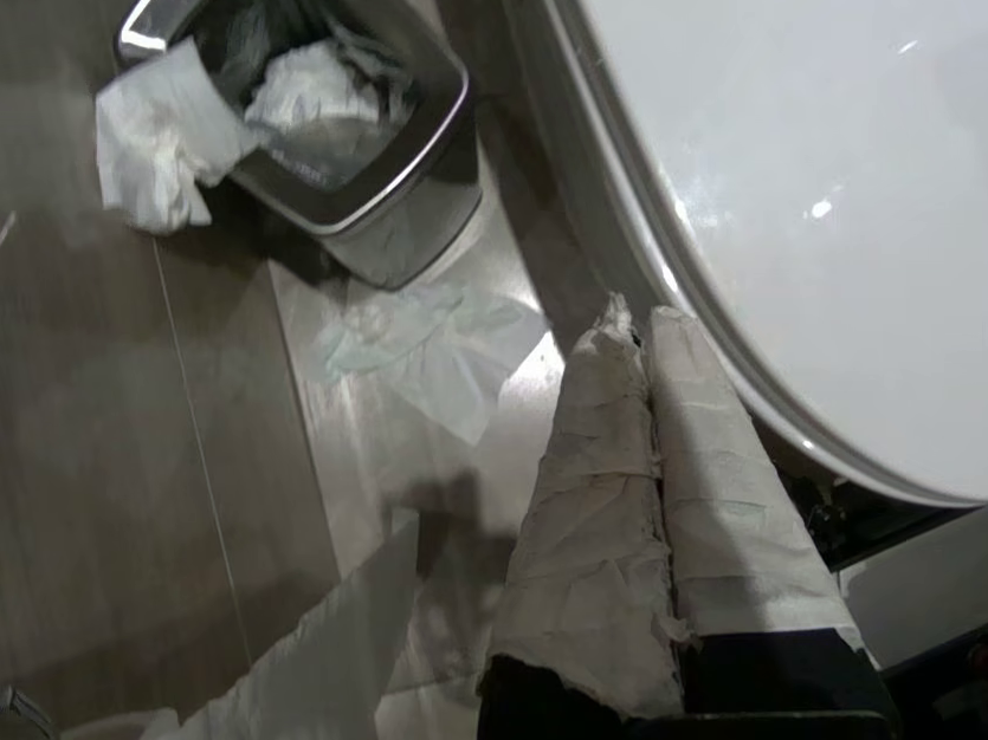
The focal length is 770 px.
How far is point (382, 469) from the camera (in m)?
0.876
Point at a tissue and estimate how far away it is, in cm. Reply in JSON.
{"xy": [173, 136], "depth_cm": 55.6}
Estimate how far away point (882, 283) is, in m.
0.425
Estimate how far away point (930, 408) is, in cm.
42.5
